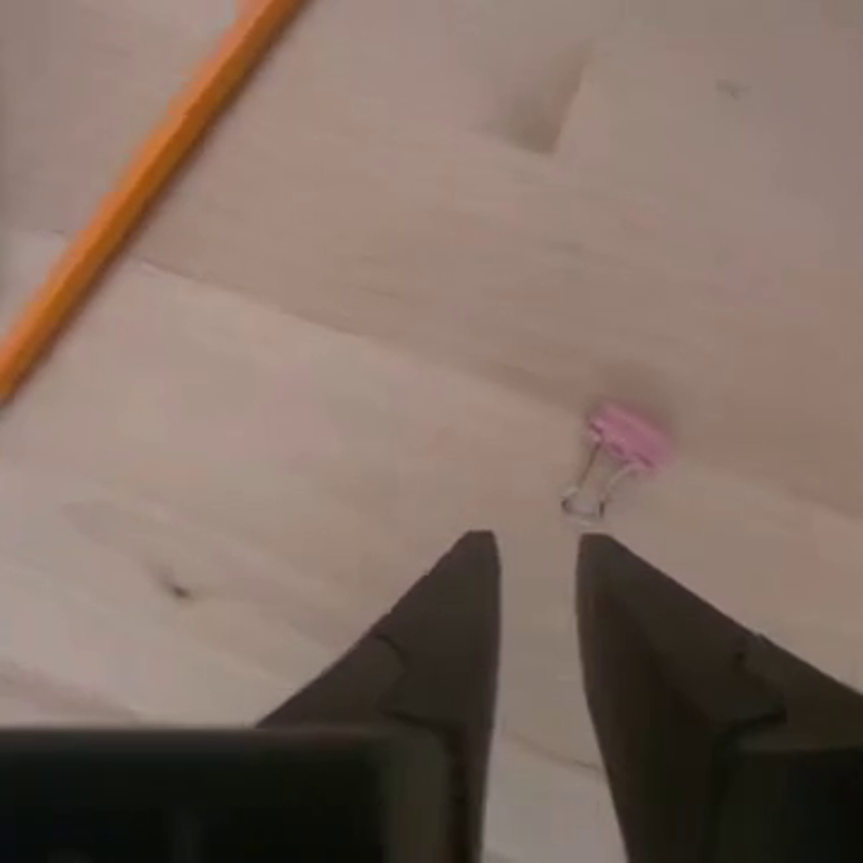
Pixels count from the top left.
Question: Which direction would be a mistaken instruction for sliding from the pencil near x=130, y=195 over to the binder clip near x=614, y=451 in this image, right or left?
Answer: left

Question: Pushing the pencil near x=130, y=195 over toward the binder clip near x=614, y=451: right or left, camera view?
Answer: right

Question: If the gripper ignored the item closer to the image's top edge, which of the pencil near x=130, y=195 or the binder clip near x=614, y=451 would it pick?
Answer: the binder clip

